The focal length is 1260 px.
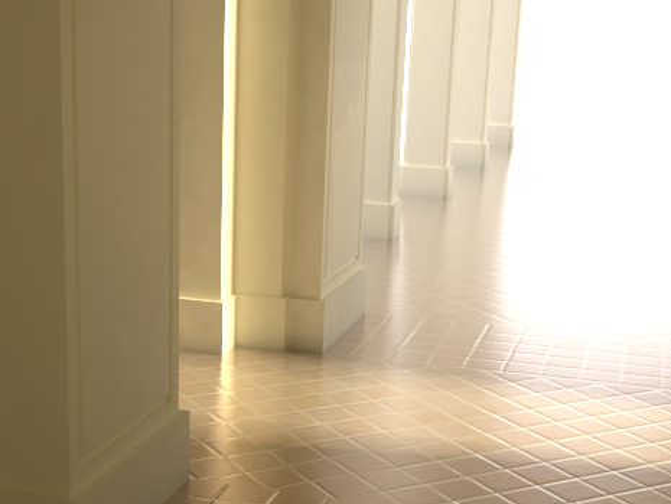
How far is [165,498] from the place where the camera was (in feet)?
22.8

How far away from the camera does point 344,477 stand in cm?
745

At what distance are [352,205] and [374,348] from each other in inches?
52.7

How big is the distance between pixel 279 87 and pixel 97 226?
13.4ft

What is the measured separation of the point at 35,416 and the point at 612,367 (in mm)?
5583

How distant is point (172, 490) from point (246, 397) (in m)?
1.90

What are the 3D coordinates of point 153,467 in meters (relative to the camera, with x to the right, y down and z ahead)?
(-0.99, 1.17, 6.76)

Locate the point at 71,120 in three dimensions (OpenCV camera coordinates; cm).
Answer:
(-117, -57, 563)

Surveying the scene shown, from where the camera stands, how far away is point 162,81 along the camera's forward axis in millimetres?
6617

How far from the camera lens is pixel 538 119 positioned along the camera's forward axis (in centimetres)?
3336

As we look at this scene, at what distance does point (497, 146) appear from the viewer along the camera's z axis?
26304mm

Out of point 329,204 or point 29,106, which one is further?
point 329,204

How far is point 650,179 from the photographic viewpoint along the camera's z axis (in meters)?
21.9

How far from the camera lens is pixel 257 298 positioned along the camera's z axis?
10146 millimetres

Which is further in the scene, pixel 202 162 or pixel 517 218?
pixel 517 218

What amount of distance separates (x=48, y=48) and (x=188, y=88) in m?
4.22

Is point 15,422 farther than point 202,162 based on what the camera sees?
No

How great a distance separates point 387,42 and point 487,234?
8.98 ft

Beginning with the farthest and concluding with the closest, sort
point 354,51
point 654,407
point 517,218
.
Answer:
point 517,218
point 354,51
point 654,407

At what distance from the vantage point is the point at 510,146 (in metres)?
26.3

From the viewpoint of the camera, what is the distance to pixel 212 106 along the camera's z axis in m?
9.68

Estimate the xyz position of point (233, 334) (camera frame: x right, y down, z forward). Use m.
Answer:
(-0.83, 0.67, 10.20)

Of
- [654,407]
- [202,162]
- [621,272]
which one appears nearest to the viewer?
[654,407]
